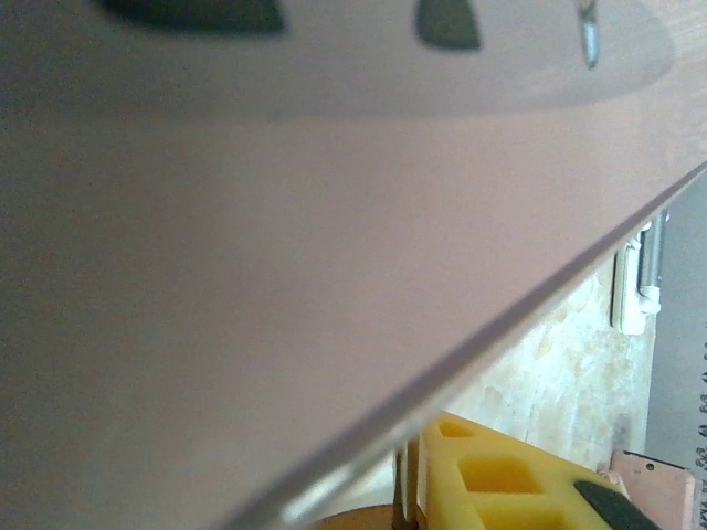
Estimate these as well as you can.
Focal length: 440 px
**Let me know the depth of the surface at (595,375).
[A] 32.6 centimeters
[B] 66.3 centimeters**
[A] 32.6 centimeters

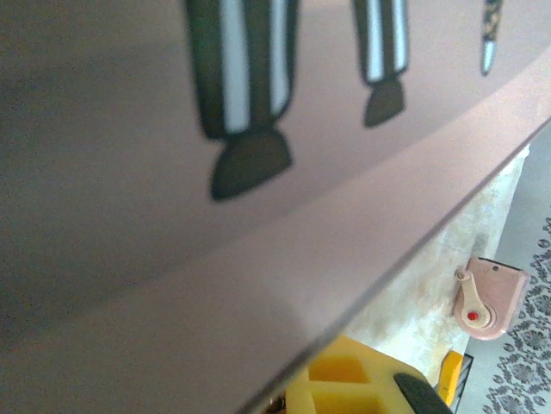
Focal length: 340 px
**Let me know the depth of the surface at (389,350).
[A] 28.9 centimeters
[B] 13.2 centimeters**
[A] 28.9 centimeters

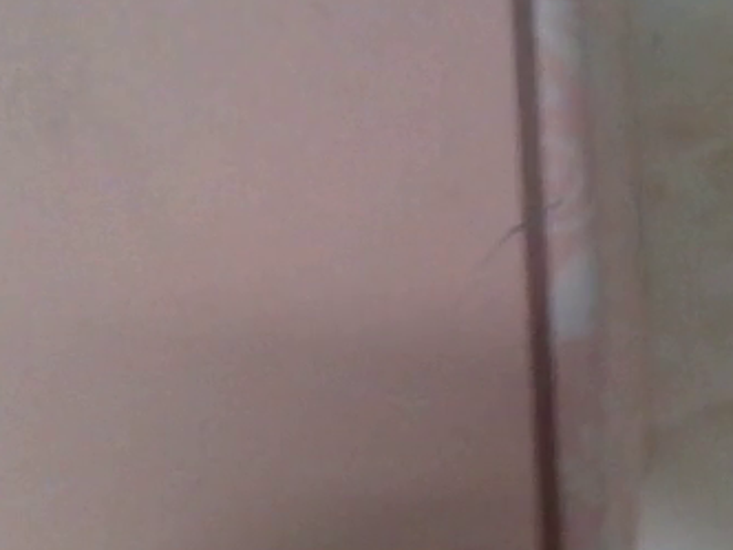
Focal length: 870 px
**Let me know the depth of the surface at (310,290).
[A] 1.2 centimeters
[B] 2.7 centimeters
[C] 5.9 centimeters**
[C] 5.9 centimeters

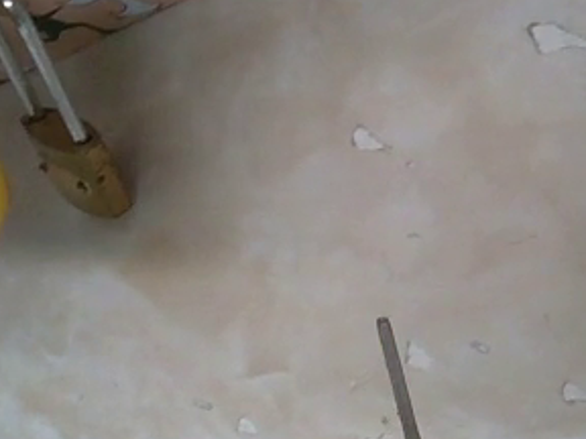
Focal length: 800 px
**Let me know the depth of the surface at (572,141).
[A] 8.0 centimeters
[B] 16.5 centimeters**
[B] 16.5 centimeters

